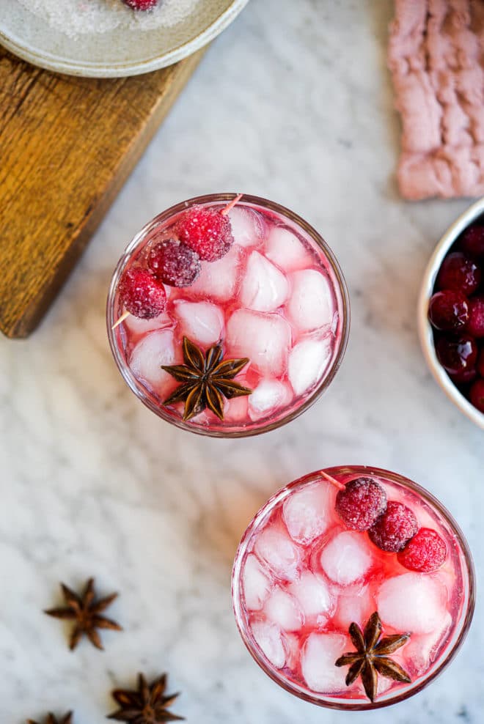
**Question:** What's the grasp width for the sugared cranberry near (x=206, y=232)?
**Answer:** Just about 19mm.

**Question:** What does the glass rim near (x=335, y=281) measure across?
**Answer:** 88mm

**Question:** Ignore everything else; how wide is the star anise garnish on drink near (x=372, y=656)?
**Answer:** Approximately 30mm.

